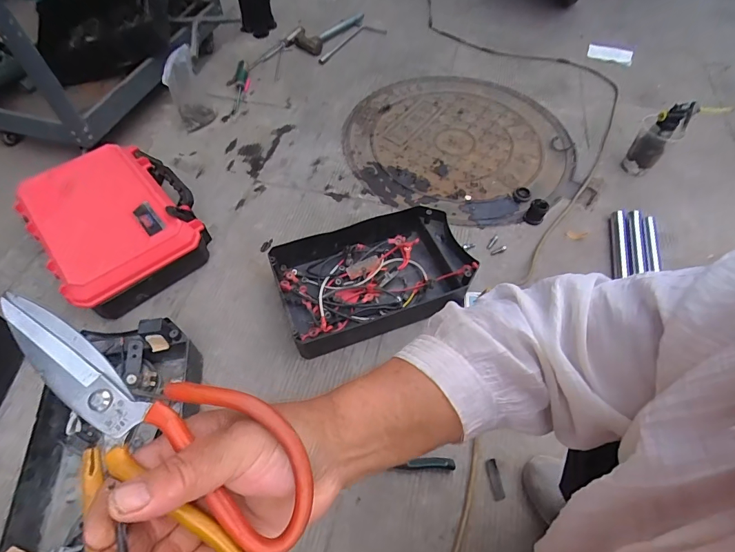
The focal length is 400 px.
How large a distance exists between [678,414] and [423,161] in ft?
3.022

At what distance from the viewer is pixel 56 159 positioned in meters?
1.008

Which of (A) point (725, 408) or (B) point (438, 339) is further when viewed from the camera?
(B) point (438, 339)

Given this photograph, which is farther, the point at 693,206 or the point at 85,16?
the point at 85,16

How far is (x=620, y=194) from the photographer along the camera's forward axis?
0.985 metres

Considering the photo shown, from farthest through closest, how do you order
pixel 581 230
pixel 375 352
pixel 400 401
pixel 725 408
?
pixel 581 230 > pixel 375 352 > pixel 400 401 > pixel 725 408

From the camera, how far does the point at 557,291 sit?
30.3 centimetres

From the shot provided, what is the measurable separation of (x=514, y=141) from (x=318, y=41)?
709 millimetres

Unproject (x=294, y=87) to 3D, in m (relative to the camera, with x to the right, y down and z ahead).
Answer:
(-0.219, -0.567, 1.197)

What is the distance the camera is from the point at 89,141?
3.060 ft

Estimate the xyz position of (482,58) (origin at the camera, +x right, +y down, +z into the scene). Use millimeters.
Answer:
(408, -773, 1414)

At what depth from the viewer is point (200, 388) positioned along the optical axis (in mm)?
211

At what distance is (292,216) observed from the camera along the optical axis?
0.903 meters

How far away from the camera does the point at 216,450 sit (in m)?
0.192

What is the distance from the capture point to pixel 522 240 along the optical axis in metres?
0.896

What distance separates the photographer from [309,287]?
2.616 ft

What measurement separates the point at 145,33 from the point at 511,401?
121.2 centimetres

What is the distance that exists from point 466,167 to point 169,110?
34.29 inches

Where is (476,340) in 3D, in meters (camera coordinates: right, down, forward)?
(0.078, 0.046, 0.284)

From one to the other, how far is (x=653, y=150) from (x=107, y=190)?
49.26 inches

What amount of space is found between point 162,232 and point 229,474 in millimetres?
656

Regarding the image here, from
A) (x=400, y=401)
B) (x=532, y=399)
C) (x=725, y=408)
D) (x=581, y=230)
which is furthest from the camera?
(x=581, y=230)

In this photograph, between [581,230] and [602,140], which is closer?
[581,230]
